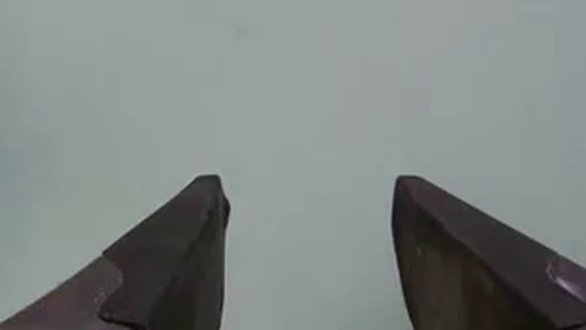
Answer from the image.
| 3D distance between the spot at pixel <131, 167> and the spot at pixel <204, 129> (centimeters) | 3.1 |
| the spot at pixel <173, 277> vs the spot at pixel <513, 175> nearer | spot at pixel <173, 277> |
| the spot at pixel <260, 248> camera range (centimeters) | 21.8 |
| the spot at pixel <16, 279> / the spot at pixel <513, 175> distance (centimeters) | 17.8 |
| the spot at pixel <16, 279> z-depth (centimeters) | 22.4 |
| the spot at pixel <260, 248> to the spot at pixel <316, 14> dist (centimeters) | 9.2 |
